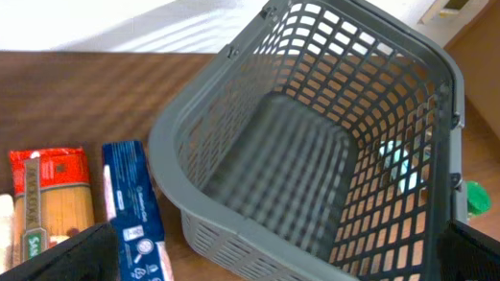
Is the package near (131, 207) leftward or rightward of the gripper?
Left
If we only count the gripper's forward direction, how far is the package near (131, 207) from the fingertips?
24.7 centimetres
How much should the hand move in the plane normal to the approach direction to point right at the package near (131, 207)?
Left: 20.3 centimetres and down: 19.6 centimetres
